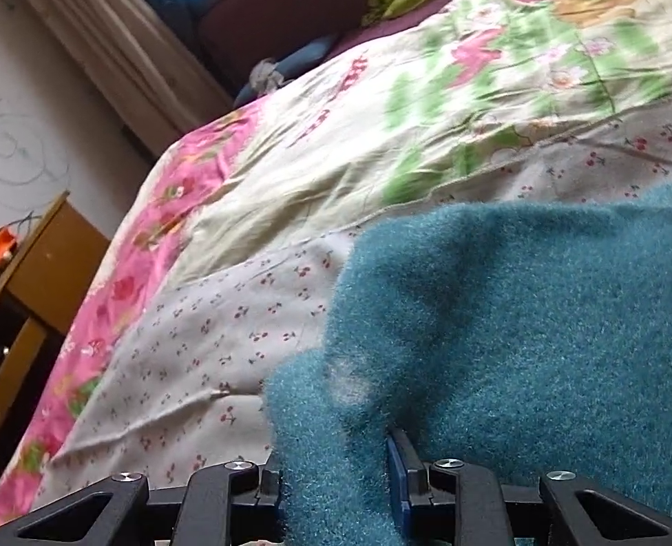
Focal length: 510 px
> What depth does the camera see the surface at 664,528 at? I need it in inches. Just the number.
2.4
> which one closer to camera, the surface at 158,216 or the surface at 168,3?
surface at 158,216
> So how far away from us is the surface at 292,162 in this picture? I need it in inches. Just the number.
27.5
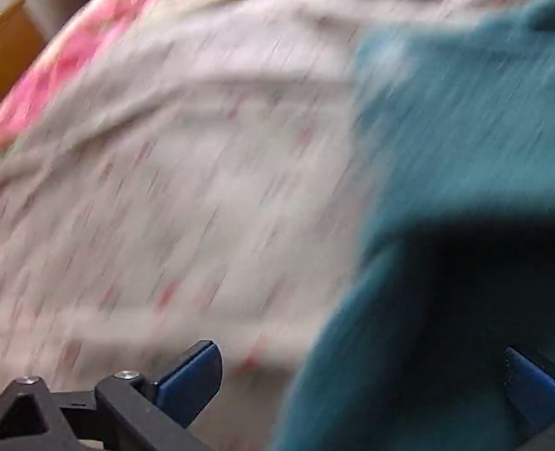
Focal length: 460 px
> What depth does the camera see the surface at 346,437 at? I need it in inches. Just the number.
5.3
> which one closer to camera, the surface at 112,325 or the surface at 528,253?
surface at 528,253
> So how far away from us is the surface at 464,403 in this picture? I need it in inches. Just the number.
5.2
